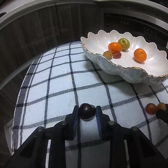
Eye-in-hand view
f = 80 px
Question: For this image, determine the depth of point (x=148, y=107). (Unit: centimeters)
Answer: 10.7

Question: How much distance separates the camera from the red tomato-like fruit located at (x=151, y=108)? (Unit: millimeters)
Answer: 100

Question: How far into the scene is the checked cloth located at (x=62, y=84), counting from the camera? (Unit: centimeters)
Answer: 17.5

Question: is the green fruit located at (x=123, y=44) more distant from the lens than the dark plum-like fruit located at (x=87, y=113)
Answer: yes

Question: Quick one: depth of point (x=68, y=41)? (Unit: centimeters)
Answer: 53.8

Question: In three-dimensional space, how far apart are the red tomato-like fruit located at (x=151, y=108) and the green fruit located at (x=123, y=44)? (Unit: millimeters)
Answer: 226

